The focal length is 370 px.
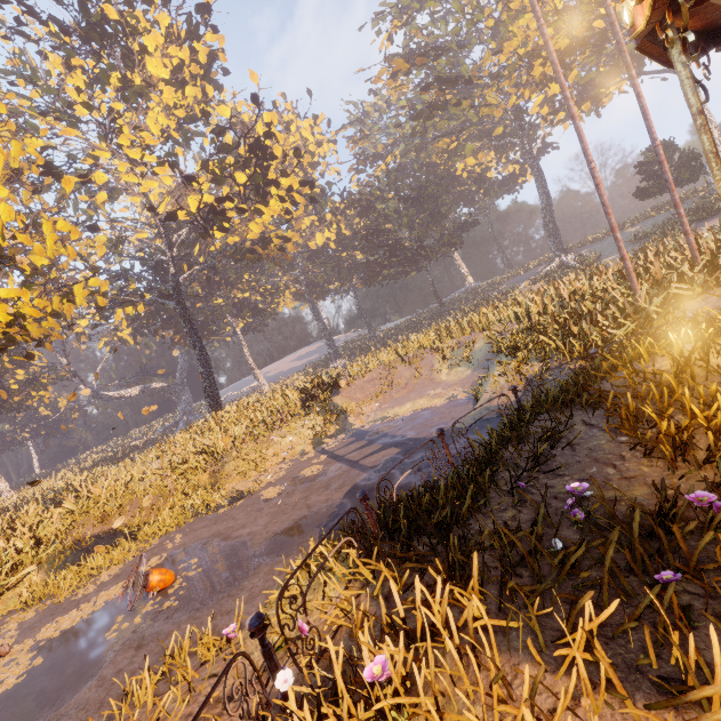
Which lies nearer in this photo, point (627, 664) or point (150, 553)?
point (627, 664)

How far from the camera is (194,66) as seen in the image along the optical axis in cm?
2778

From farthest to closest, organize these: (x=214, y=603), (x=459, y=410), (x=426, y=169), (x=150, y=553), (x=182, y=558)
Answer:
(x=426, y=169), (x=459, y=410), (x=150, y=553), (x=182, y=558), (x=214, y=603)

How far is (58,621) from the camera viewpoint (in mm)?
7918

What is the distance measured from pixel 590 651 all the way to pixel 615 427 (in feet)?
12.1

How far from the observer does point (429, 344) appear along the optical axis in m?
22.0

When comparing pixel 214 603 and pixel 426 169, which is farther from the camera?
pixel 426 169

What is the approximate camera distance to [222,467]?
15196mm

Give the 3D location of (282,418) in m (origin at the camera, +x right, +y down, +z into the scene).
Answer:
(-3.82, 2.86, 17.93)

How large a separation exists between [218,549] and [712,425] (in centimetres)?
918

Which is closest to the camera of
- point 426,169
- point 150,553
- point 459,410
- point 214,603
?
point 214,603

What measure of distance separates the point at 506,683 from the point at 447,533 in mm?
2165

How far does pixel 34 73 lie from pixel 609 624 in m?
31.3

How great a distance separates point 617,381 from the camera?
582cm

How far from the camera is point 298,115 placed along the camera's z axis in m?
46.8

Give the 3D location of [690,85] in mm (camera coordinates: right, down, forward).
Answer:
(3426, -2858, 3805)

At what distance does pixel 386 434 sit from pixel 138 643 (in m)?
8.54

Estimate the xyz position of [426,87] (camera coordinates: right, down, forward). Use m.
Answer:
(5.25, -21.66, 29.10)

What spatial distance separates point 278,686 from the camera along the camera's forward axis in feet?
9.43

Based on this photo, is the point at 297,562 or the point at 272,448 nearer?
the point at 297,562

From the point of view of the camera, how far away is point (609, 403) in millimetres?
4935

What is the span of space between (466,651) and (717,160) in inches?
205

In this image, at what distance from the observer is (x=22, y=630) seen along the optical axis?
8214 mm
